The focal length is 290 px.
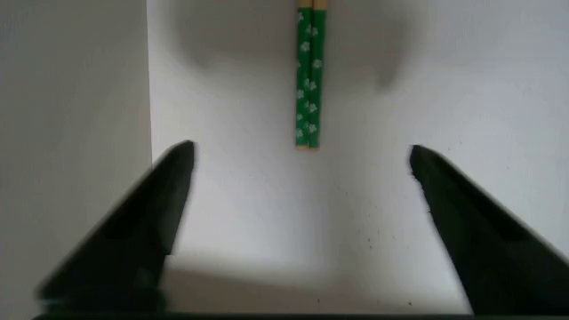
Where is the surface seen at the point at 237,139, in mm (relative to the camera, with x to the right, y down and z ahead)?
(-28, -12, 176)

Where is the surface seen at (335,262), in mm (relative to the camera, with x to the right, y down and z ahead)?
(40, 79, 221)

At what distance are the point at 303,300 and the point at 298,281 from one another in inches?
0.96

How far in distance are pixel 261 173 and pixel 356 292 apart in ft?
0.436

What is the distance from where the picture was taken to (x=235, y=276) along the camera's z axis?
0.243 metres

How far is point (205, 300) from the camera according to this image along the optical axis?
0.262 meters

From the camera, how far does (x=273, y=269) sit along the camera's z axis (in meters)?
0.233

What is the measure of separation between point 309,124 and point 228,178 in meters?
0.067

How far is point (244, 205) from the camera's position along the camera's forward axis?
202 millimetres

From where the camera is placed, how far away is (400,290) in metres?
0.227

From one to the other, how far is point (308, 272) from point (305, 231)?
0.044m

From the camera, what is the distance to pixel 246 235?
0.217m

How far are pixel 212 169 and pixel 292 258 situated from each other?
9.4 centimetres

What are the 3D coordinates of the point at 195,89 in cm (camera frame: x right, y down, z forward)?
(-5.0, -4.0, 16.3)

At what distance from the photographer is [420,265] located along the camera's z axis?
211mm

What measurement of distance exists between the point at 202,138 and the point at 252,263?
0.371ft

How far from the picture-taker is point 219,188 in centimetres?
19.7

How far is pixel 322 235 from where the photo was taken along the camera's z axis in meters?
0.207
